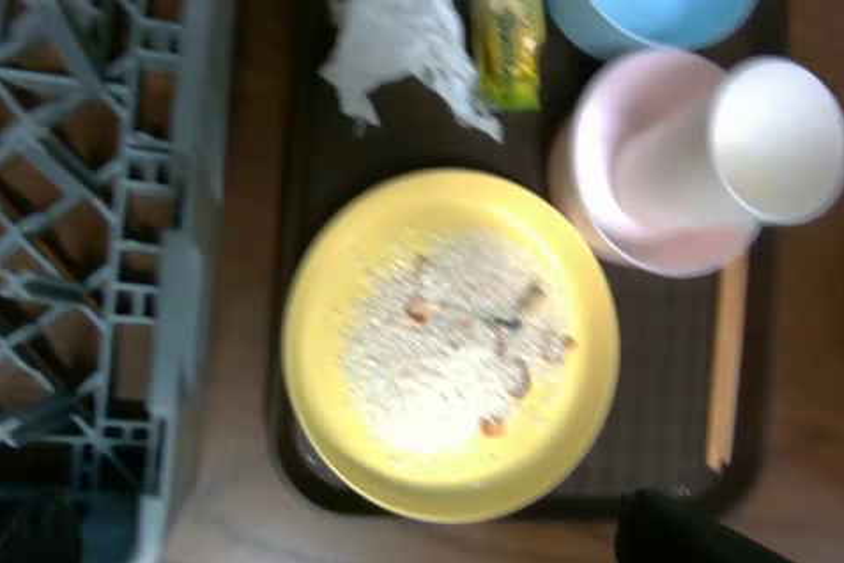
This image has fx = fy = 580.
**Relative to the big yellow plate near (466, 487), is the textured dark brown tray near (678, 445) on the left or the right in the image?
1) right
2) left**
1

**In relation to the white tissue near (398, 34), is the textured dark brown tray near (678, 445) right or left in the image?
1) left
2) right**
2

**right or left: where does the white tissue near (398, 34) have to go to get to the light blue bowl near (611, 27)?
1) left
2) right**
2

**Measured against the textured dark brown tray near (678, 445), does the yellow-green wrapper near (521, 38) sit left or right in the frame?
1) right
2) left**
2

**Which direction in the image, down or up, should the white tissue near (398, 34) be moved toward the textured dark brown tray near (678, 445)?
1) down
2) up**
1

